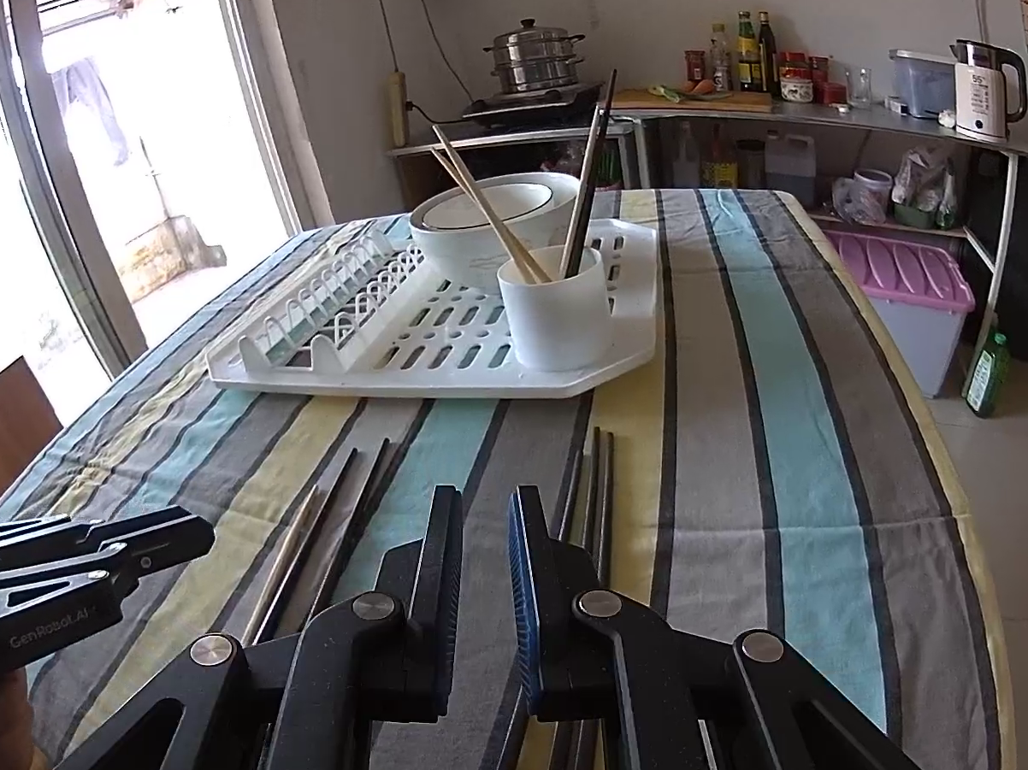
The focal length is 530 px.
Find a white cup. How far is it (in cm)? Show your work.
Position in the image: (562, 320)
Endpoints: (508, 320), (608, 304)
Span in the image = √((608 − 508)² + (320 − 304)²) = 101 px
Real span ≈ 6.2 cm
Depth = focal length × real span ÷ span in the image = 530 × 6.2 ÷ 101 = 32.5 cm
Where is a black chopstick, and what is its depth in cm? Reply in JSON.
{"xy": [586, 744], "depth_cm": 15.2}
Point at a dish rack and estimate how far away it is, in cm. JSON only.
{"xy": [377, 324], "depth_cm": 43.2}
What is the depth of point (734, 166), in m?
1.33
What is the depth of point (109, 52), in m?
1.99
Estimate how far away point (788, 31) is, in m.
1.10
